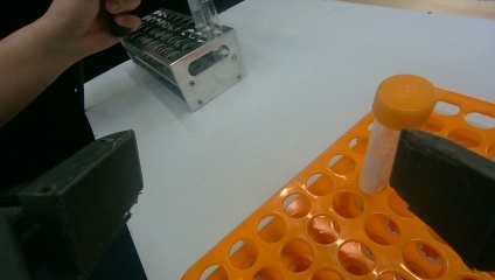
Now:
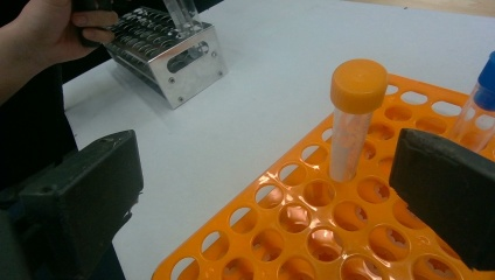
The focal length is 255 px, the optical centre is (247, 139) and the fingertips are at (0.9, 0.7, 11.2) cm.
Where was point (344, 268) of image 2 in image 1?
out of view
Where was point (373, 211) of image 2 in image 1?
[405, 225]
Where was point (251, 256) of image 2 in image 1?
[281, 266]
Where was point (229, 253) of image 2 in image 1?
[257, 262]
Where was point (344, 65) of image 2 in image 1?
[390, 81]
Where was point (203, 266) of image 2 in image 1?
[232, 275]
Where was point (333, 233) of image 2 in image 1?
[361, 246]
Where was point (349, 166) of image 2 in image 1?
[381, 179]
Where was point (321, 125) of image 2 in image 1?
[348, 134]
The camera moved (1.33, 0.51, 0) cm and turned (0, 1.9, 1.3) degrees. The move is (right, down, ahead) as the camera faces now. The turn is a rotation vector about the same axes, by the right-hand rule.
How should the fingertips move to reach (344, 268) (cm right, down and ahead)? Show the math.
Same point in image 1: out of view, so can't triangulate
Depth by eye ≈ 12.9 cm
Right of the camera = (x − centre x) × depth / focal length = (344 − 247) × 12.9 / 255 = 4.9 cm
Down from the camera = (y − centre y) × depth / focal length = (268 − 139) × 12.9 / 255 = 6.5 cm
Offset = (right, down, depth) − fingertips = (4.9, 6.5, 12.9) − (0.9, 0.7, 11.2) = (4.0, 5.8, 1.7) cm
If I closed now, would that point be between the fingertips? no
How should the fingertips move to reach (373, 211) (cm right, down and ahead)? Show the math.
Same point in image 1: (405, 225)
Lens distortion: small, but the point shifts too little to triangulate reliably
Depth by eye ≈ 14.2 cm
Right of the camera = (x − centre x) × depth / focal length = (373 − 247) × 14.2 / 255 = 7.0 cm
Down from the camera = (y − centre y) × depth / focal length = (211 − 139) × 14.2 / 255 = 4.0 cm
Offset = (right, down, depth) − fingertips = (7.0, 4.0, 14.2) − (0.9, 0.7, 11.2) = (6.1, 3.3, 3.0) cm
If I closed now, would that point be between the fingertips? no
